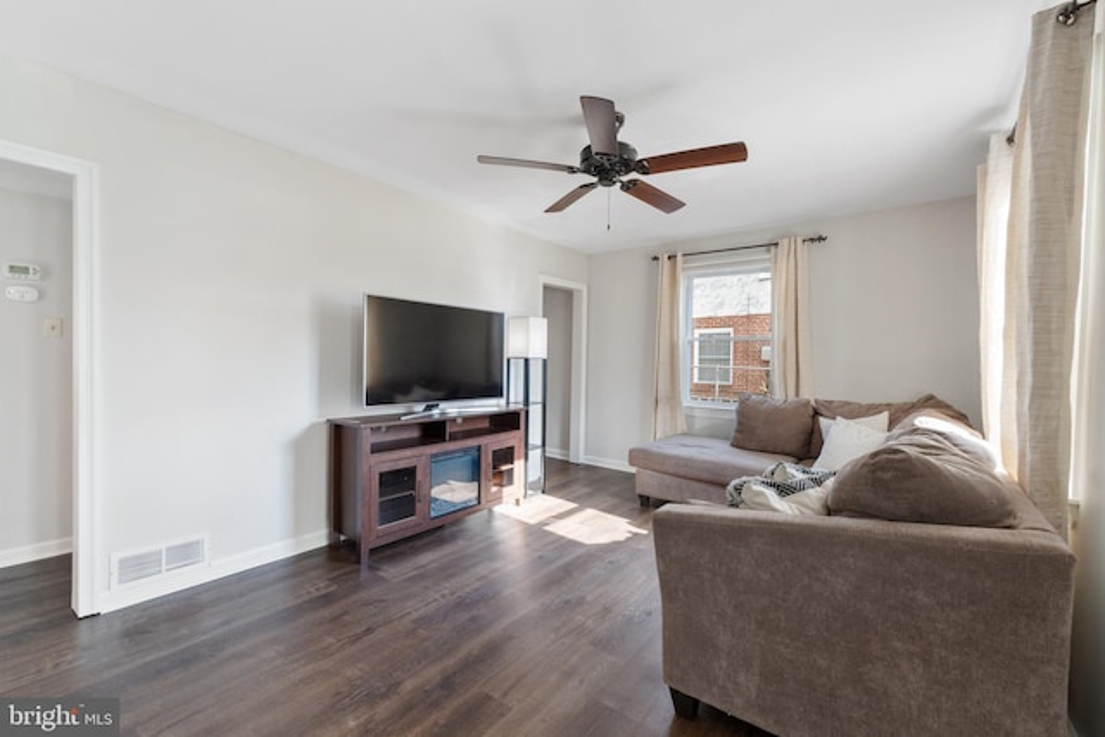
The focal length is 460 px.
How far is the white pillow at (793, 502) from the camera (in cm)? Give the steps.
Edge pixels: (740, 496), (829, 496)
Physical size ≈ 29.0 cm
Size in pixels = 829 - 740 = 89 px
Distance = focal length * physical size / size in pixels = 460 * 29.0 / 89 = 149.9 cm
